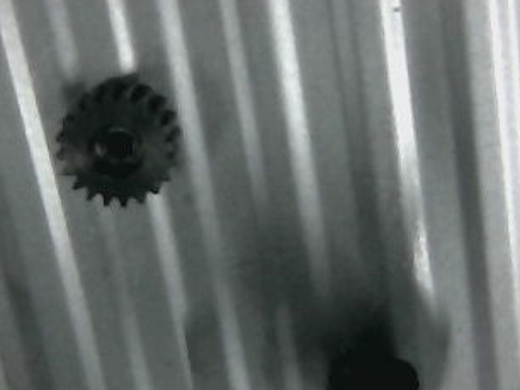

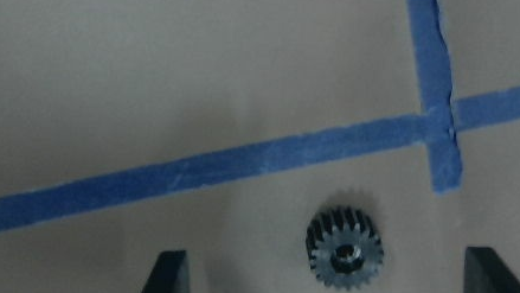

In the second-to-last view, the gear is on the left.
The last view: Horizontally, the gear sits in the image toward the right.
